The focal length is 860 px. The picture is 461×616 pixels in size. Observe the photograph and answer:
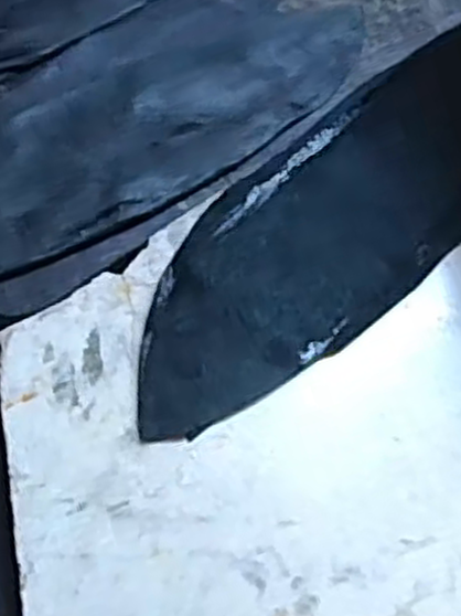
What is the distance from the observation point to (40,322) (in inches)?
11.75

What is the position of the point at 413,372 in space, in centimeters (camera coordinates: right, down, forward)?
(6.3, 2.2, 30.6)

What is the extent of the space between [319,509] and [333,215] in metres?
0.11

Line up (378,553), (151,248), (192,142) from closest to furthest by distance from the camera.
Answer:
(378,553), (151,248), (192,142)

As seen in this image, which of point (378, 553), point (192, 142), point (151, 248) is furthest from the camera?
point (192, 142)

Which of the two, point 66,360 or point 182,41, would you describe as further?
point 182,41

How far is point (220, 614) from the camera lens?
0.27 m

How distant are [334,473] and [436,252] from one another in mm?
91

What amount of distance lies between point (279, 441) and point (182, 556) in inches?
1.93

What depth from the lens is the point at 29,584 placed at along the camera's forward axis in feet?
0.87

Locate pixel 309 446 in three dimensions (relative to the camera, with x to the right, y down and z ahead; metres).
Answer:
(0.026, 0.046, 0.291)

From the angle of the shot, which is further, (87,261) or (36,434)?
(87,261)

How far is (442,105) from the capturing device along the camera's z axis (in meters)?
0.32

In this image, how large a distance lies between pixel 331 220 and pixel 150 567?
0.14 meters

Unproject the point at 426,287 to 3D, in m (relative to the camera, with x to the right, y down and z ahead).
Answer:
(0.070, -0.008, 0.318)

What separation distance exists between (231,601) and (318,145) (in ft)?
0.54

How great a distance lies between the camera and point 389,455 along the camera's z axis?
0.963 feet

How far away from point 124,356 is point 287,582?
9.0cm

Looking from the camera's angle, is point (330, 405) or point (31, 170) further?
point (31, 170)

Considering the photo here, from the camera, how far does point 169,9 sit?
0.38m

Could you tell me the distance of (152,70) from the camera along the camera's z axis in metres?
0.36

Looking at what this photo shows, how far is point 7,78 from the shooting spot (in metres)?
0.36

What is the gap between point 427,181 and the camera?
326 mm
